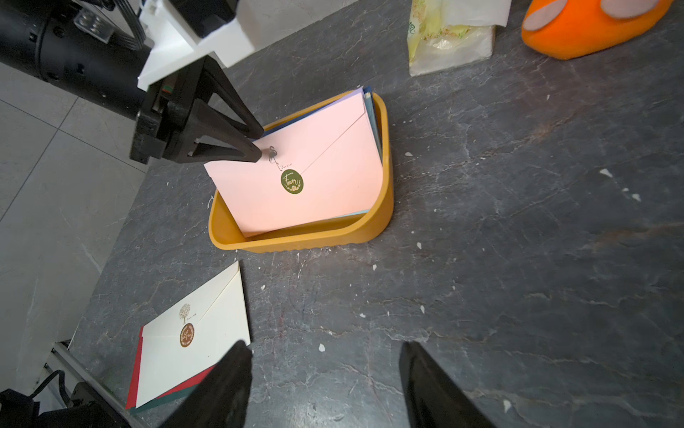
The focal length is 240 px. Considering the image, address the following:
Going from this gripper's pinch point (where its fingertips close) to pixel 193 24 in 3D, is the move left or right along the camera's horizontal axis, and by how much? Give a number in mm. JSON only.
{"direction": "left", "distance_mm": 77}

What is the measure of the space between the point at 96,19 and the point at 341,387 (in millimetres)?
331

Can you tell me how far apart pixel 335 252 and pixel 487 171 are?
176 millimetres

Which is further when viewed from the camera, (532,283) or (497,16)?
(497,16)

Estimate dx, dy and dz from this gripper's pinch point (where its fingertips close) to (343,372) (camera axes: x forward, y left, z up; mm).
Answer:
(137, -13, -92)

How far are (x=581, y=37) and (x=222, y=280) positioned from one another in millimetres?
461

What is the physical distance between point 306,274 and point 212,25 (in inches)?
9.15

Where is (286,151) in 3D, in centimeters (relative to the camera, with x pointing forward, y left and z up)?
(27.1, 4.9, 6.6)

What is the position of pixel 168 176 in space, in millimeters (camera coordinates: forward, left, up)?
(568, 381, 84)

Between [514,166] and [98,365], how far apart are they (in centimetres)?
69.9

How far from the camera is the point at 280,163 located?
27.8 cm

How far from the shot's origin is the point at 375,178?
0.792ft

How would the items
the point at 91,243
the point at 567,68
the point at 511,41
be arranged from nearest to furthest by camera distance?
the point at 567,68 → the point at 511,41 → the point at 91,243

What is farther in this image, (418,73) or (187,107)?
(418,73)

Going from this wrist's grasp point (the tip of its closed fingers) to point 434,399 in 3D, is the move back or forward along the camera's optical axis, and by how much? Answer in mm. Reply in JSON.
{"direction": "back", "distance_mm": 31}

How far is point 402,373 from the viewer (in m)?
0.092

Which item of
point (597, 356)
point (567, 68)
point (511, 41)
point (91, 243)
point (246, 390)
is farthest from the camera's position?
point (91, 243)

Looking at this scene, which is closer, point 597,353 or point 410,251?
point 597,353

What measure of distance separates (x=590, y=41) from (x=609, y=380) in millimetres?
240

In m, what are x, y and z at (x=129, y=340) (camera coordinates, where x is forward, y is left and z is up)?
(0.417, 0.348, -0.206)

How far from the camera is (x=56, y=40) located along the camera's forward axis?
0.150m

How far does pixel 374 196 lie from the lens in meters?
0.247

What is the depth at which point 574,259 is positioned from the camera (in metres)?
0.183

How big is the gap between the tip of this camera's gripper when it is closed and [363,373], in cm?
16.0

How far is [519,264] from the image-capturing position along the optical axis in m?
0.197

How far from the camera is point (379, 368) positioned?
0.720ft

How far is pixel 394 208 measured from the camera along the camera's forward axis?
26.6cm
